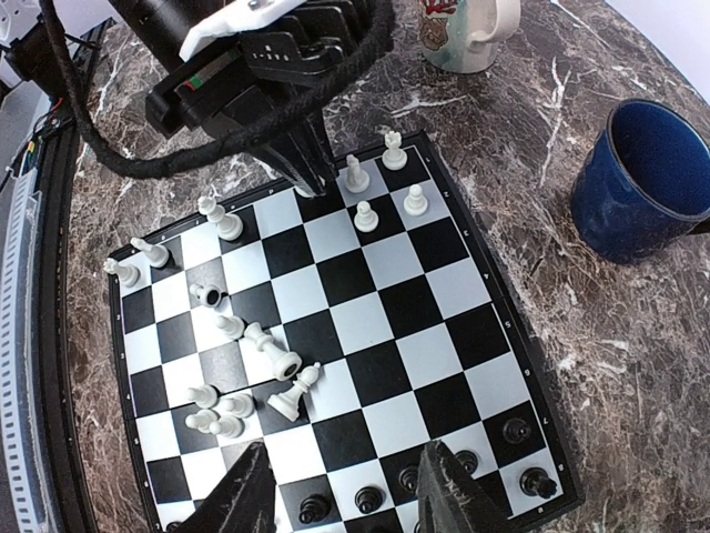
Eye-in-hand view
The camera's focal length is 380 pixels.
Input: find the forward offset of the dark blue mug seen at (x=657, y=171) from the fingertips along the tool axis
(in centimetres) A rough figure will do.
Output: Estimated 15 centimetres.
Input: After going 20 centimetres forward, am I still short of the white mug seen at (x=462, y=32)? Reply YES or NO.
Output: YES
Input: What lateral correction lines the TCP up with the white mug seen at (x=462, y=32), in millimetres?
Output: 96 millimetres to the right to line up with the white mug seen at (x=462, y=32).
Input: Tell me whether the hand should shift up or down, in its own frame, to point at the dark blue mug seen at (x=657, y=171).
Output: For pointing at the dark blue mug seen at (x=657, y=171), the required vertical shift in the end effector's frame is up.
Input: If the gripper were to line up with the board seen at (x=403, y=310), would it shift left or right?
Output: Hmm, right.
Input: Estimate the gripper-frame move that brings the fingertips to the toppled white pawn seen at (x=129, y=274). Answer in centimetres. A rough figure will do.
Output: Using the gripper's own axes, the move from the fingertips to the toppled white pawn seen at (x=129, y=274) is 17 centimetres to the left, 3 centimetres down and 17 centimetres forward.
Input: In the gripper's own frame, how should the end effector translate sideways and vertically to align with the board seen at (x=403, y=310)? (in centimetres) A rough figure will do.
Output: The sideways and vertical offset from the gripper's axis to the board seen at (x=403, y=310) is 3 centimetres to the right and 3 centimetres down.
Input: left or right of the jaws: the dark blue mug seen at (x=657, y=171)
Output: Going by the photo, right.
